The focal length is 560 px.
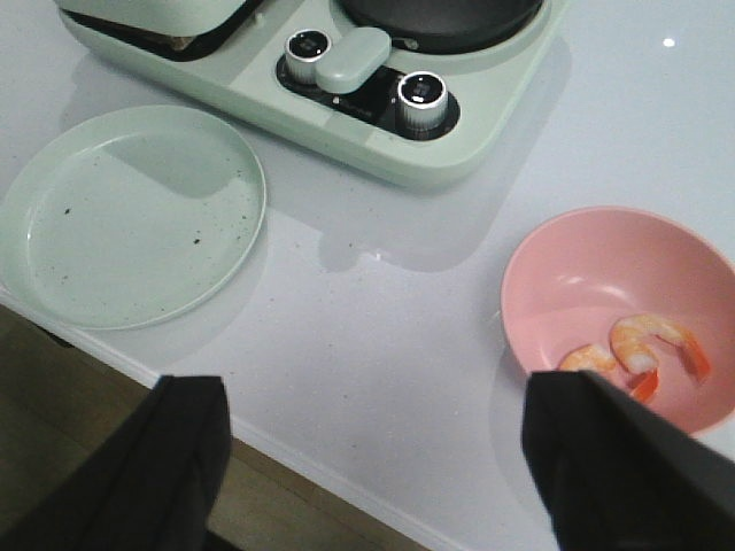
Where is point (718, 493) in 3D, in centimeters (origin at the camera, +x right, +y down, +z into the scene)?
(4.3, 2.8, 6.9)

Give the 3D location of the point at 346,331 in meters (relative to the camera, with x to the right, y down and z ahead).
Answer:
(-0.012, 0.045, 0.367)

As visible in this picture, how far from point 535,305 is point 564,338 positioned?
0.026m

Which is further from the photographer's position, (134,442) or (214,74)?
(214,74)

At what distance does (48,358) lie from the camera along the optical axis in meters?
1.207

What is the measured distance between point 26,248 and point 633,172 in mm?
439

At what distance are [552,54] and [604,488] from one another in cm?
47.2

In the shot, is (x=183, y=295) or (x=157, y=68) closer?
(x=183, y=295)

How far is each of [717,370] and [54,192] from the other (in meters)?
0.452

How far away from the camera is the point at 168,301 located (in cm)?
37.3

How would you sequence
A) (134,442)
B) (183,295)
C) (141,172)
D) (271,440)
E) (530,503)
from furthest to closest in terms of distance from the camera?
1. (141,172)
2. (183,295)
3. (271,440)
4. (530,503)
5. (134,442)

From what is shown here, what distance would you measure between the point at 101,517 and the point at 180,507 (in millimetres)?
11

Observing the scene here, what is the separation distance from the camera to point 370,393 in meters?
0.347

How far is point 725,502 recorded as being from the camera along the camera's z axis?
0.221 feet

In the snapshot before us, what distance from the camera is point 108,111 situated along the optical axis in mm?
468

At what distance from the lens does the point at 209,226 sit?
0.401 meters

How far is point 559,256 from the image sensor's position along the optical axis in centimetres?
34.4

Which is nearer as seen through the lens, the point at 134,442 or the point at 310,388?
the point at 134,442

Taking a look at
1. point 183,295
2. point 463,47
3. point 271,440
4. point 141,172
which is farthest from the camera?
point 141,172

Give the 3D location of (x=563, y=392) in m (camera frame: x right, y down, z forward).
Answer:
(0.035, 0.023, 0.099)

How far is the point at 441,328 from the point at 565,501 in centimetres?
27.7

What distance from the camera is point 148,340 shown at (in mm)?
367

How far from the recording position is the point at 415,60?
0.399m
